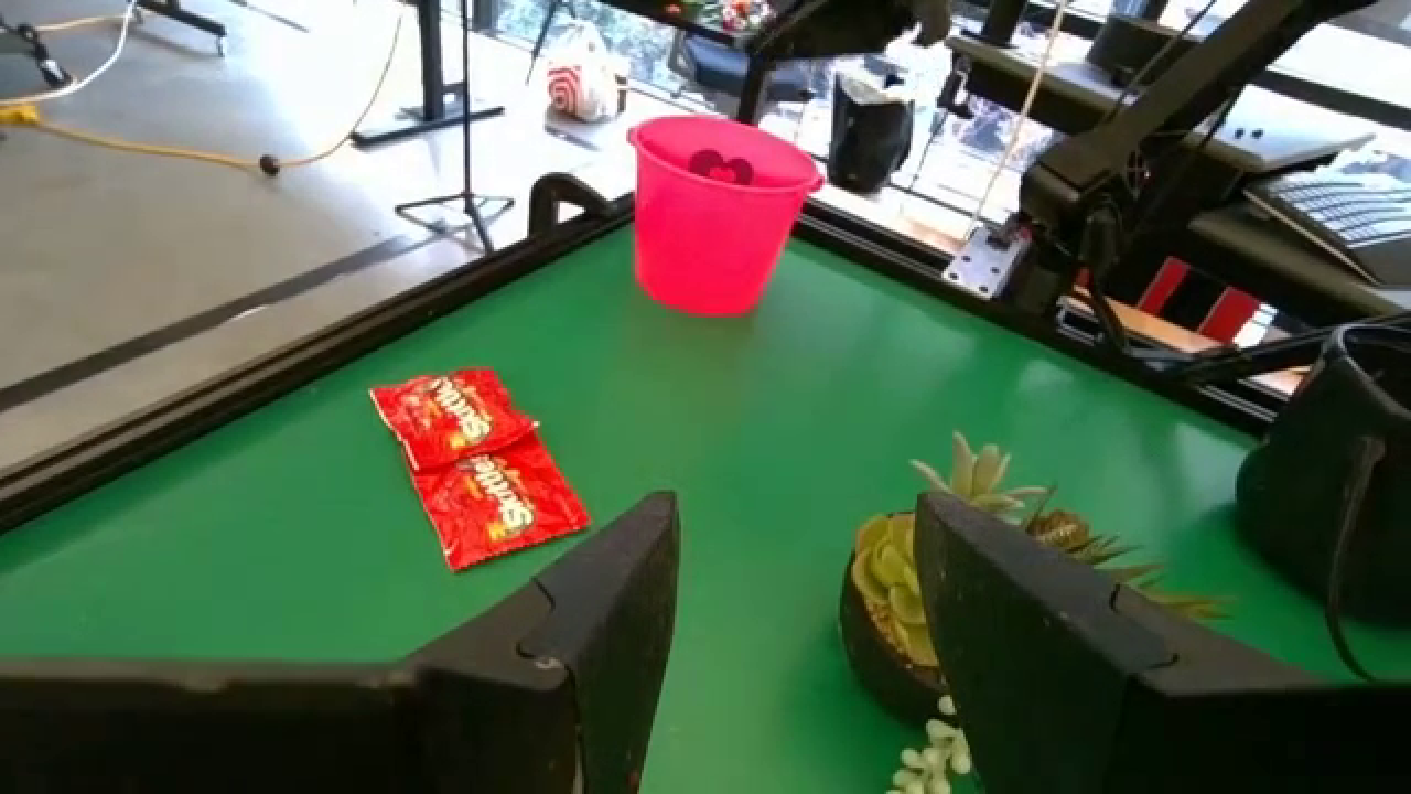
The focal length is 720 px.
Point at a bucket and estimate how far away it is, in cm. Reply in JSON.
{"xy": [708, 232], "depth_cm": 52.0}
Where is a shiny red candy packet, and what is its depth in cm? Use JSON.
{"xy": [453, 420], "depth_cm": 41.0}
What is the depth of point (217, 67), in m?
2.835
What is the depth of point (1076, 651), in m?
0.062
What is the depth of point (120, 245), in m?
1.864
